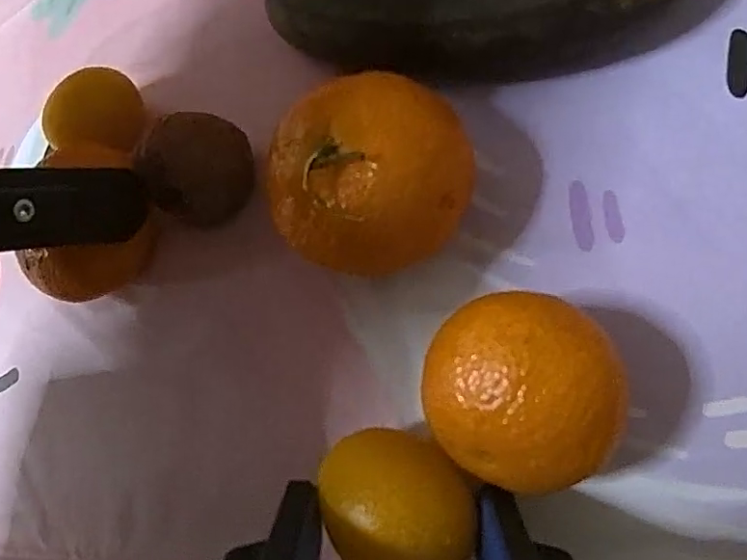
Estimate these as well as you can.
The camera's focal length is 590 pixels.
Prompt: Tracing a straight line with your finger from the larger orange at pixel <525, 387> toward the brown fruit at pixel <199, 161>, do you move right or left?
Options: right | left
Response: left

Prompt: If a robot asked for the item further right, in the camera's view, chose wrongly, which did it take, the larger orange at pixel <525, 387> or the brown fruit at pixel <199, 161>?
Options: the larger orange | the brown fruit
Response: the brown fruit

